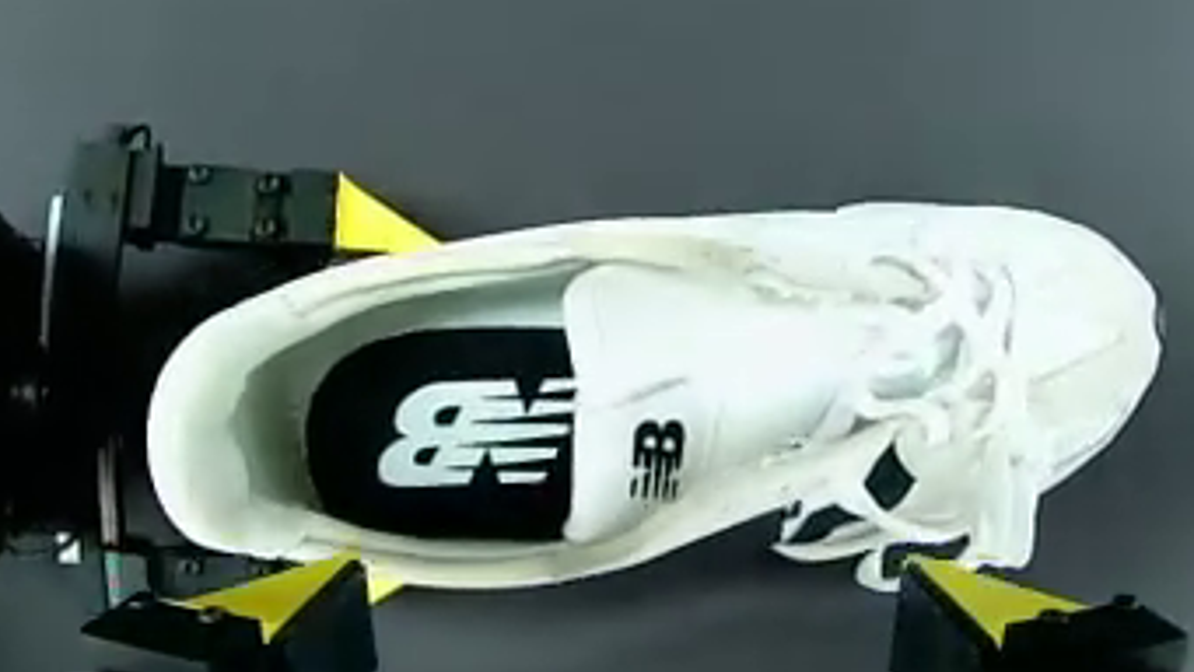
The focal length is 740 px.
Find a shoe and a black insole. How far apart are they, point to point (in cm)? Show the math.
Shoe: pixel (551, 404), depth ≈ 19.6 cm
Black insole: pixel (432, 428), depth ≈ 19.1 cm
Difference across the image ≈ 3.3 cm
Depth difference = 19.6 − 19.1 = 0.5 cm
Total distance = √(difference across the image² + depth difference²) = √(3.3² + 0.5²) = 3.3 cm
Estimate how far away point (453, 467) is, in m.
0.189
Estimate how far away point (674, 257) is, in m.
0.151
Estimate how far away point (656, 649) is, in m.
0.228
